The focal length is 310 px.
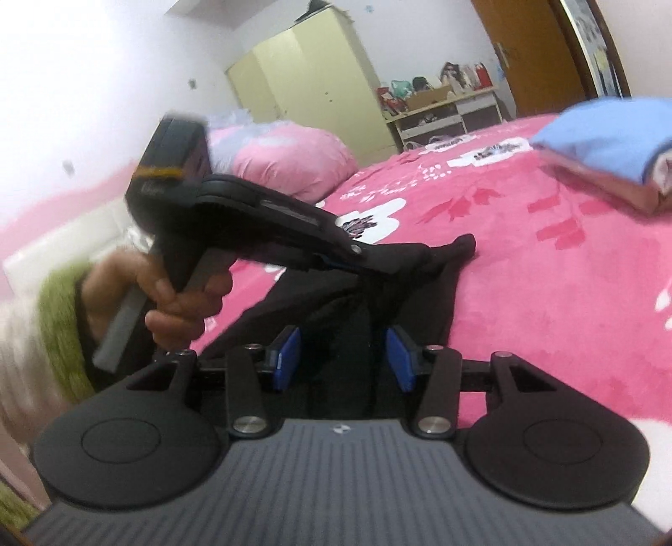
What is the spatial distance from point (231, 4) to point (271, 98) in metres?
1.432

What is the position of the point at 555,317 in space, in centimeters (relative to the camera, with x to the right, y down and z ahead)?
(12.8, 3.2, 15.6)

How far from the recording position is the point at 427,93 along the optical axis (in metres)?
1.918

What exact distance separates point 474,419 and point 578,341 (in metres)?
0.074

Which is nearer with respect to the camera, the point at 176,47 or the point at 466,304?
the point at 466,304

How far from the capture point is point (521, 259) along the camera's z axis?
0.763 feet

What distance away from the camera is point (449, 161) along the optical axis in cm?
68.4

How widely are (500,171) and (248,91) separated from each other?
2.439 metres

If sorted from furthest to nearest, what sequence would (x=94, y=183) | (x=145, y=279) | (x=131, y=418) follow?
(x=94, y=183), (x=145, y=279), (x=131, y=418)

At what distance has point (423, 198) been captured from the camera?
1.699 feet

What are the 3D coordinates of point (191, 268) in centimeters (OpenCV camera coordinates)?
(-9.9, 0.2, 18.9)

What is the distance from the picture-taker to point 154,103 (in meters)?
1.618

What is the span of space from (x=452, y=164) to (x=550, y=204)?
0.379 metres

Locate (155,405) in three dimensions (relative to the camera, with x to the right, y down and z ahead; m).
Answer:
(-0.042, 0.031, 0.056)

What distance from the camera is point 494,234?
29.9 centimetres

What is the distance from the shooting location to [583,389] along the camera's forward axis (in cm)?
10.5

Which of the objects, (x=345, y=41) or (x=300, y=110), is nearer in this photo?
(x=345, y=41)

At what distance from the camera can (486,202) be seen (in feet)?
1.286

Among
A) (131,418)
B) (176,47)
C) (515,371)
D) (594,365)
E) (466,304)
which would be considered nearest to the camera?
(131,418)

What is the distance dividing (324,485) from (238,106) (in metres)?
2.855

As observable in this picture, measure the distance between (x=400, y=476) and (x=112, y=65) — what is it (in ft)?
7.702

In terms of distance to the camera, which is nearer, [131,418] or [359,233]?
[131,418]

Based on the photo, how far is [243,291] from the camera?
0.480 meters
